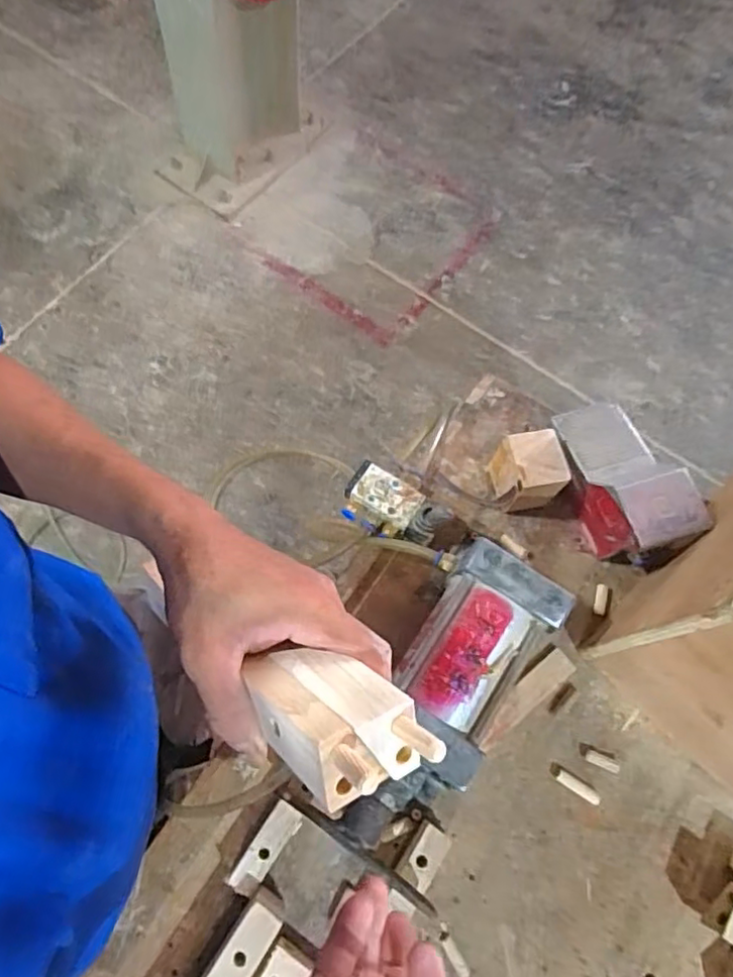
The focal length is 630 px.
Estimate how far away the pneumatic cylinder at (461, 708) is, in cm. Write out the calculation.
Opposite edges: (527, 564), (372, 850)
Physical span ≈ 28.2 cm
Apparent span = √((527 - 372)² + (850 - 564)²) = 325 px
Distance = focal length × physical span / apparent span = 630 × 28.2 / 325 = 54.7 cm
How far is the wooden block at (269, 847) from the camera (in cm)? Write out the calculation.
Opposite edges: (294, 807), (235, 892)
Physical span ≈ 8.8 cm
Apparent span = √((294 - 235)² + (892 - 807)²) = 103 px
Distance = focal length × physical span / apparent span = 630 × 8.8 / 103 = 53.8 cm
